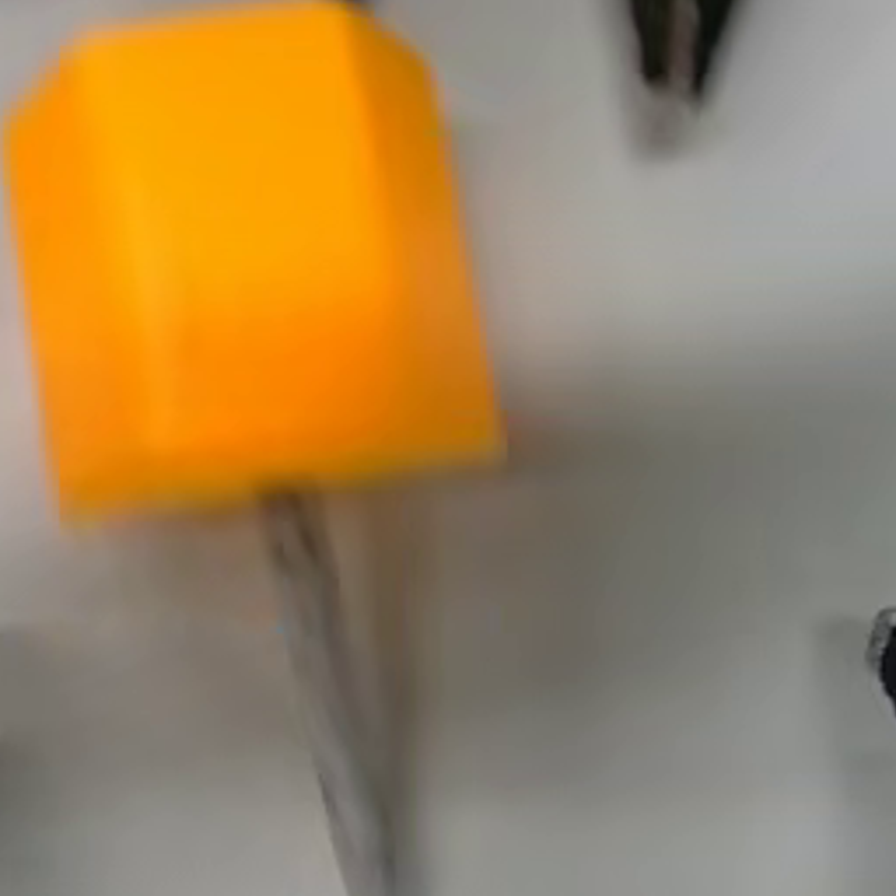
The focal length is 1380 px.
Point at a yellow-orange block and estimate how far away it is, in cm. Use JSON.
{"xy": [232, 183], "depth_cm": 8.8}
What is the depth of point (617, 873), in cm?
10.7
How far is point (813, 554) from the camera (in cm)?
10.8
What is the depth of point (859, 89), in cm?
10.9
